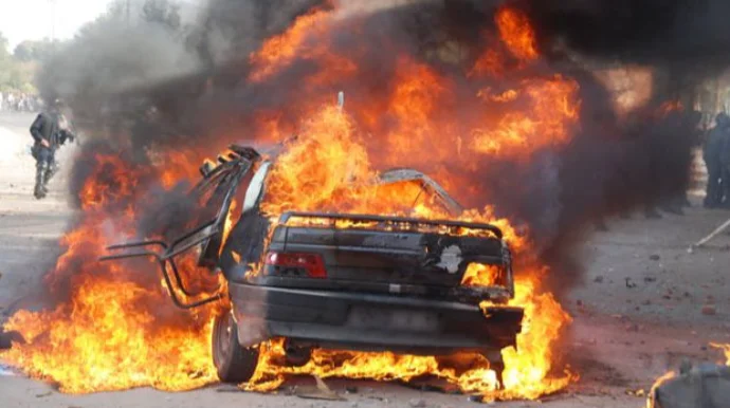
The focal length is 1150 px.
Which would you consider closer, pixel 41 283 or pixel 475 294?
pixel 475 294

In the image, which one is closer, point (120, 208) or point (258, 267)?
point (258, 267)

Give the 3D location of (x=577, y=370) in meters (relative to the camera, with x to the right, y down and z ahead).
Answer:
(1.59, 1.25, 8.62)

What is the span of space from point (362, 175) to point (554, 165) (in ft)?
8.01

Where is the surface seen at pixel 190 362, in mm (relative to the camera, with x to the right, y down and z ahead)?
(-1253, 1138, 8289)

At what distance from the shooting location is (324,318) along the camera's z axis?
23.6 feet

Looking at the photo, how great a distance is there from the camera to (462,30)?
11617 mm

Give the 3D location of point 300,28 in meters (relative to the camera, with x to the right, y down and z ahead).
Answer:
(-0.68, -1.87, 12.23)

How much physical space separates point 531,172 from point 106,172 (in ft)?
12.6

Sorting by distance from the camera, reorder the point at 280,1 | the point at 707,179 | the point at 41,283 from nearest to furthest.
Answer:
the point at 41,283
the point at 280,1
the point at 707,179

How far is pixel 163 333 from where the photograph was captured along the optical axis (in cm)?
828

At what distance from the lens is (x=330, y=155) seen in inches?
324

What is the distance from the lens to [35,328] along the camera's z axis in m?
8.54

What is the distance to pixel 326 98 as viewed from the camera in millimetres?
11453

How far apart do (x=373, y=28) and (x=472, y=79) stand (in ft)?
5.15

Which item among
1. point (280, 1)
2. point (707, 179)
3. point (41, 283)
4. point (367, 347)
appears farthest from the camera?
point (707, 179)

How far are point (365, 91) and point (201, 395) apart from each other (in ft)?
14.5

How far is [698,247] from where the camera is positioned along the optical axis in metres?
18.4

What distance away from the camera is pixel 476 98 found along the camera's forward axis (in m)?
10.7

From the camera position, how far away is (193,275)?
8.21m

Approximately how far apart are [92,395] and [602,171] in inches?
307

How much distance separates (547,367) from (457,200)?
1.47m
